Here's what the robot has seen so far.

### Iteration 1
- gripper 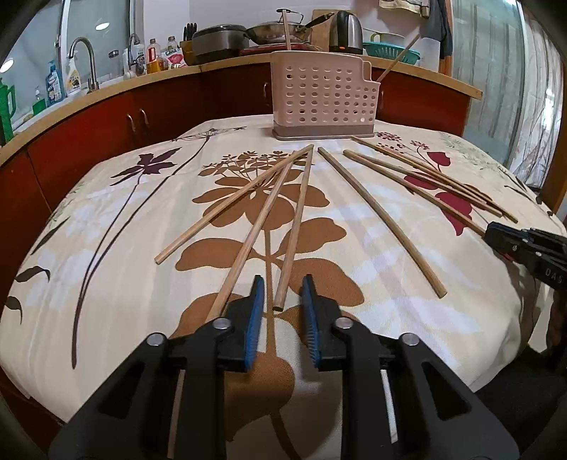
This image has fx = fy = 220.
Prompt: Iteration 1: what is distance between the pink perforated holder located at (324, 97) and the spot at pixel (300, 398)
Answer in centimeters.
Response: 35.3


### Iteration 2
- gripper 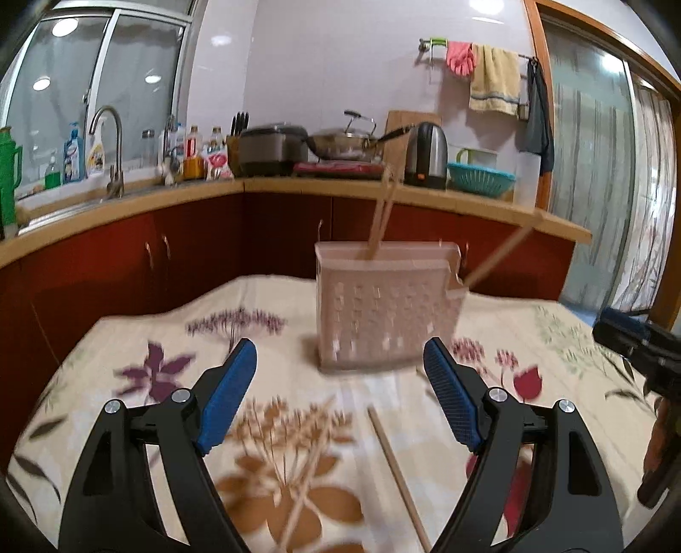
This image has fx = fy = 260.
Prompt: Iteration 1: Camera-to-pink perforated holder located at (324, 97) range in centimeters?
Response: 28.7

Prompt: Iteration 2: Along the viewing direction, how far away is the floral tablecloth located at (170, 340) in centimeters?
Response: 32.3


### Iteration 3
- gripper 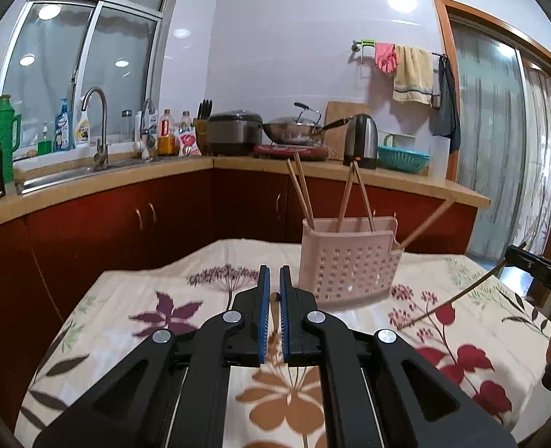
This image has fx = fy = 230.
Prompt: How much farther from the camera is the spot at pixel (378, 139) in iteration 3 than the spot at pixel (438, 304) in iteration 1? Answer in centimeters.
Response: 85.7

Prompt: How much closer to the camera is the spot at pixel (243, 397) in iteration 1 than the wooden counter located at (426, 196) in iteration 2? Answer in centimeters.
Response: 55.2

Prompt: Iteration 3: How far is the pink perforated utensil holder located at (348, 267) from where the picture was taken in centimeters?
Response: 32.8

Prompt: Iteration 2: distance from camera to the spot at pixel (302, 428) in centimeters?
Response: 22.7

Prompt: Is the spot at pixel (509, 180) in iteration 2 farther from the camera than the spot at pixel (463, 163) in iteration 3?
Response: no

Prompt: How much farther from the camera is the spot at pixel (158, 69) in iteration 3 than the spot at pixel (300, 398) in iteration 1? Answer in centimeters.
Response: 98.7

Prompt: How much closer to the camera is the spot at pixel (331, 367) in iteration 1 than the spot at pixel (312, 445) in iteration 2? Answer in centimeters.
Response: 14.8

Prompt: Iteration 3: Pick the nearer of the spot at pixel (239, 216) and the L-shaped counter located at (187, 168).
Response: L-shaped counter located at (187, 168)

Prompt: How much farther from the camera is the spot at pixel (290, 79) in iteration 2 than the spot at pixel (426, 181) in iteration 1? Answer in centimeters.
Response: 95.5

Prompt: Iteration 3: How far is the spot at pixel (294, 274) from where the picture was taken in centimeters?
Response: 48.3

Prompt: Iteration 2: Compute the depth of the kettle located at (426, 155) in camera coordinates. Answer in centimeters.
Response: 73.0

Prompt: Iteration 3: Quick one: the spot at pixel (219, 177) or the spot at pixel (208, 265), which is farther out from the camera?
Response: spot at pixel (219, 177)

